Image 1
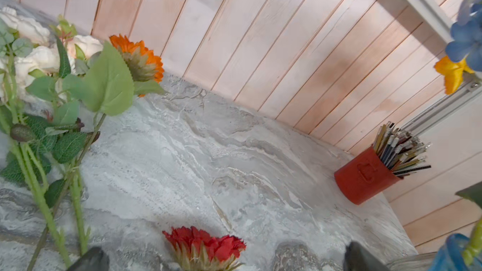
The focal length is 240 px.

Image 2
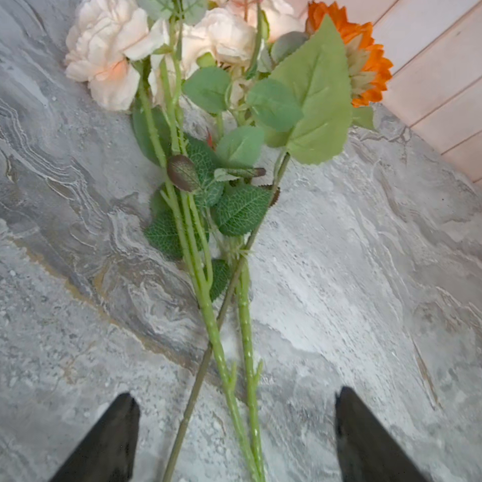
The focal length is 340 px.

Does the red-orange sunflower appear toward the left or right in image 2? Right.
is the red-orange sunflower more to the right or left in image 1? Left.
